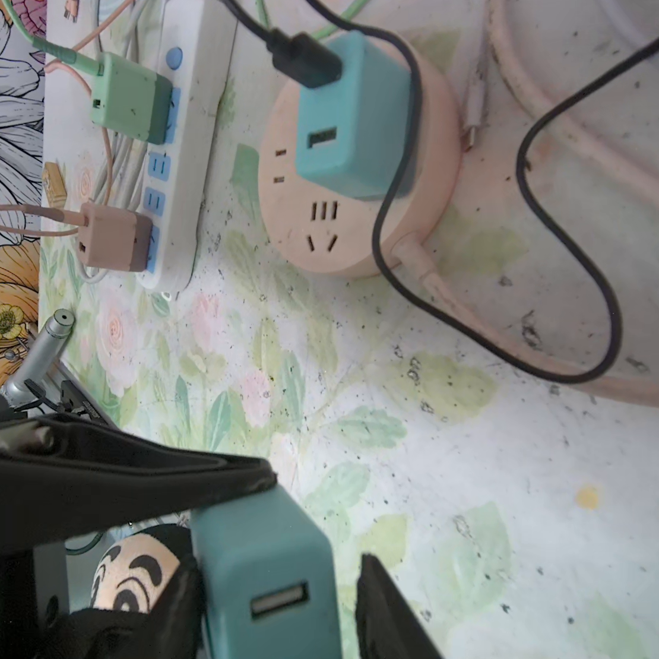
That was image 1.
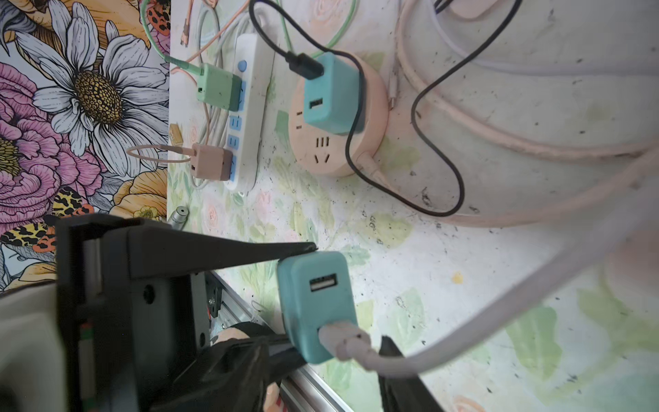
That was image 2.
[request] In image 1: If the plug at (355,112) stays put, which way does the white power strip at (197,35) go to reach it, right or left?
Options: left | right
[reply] right
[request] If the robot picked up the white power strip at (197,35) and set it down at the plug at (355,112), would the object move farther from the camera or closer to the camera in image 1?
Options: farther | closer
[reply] closer
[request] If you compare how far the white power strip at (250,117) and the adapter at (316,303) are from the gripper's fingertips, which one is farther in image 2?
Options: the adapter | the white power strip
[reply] the white power strip
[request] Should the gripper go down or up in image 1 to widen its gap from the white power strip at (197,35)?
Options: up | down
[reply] down
